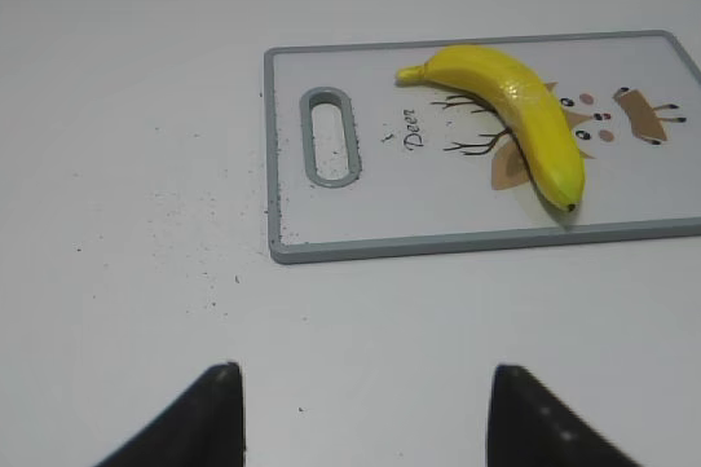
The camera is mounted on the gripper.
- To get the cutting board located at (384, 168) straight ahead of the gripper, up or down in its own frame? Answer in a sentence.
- In the gripper's own frame, pointing straight at the cutting board located at (384, 168) requires the gripper to move down.
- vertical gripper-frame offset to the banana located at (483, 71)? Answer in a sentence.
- According to the wrist camera, the banana located at (483, 71) sits relative to the claw's center line at 26 mm up.
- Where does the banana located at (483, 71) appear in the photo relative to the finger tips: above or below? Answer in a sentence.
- The banana located at (483, 71) appears above the finger tips in the photo.
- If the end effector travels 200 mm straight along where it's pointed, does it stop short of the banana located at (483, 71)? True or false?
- True.
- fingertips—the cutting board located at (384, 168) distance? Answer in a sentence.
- Distance from the claw tips to the cutting board located at (384, 168) is estimated at 354 mm.
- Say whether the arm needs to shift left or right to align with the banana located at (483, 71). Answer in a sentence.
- Relative to the gripper, the banana located at (483, 71) is on the right.
